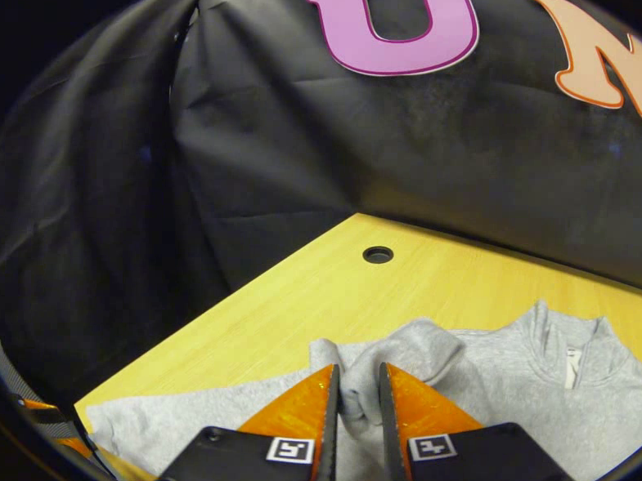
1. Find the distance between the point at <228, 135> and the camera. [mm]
488 millimetres.
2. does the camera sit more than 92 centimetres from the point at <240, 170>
No
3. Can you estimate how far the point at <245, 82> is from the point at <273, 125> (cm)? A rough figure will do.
It comes to 12 centimetres.
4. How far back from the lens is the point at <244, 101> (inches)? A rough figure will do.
About 17 inches from the camera.
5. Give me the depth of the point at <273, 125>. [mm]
That's 456 millimetres.
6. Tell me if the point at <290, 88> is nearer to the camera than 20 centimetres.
No
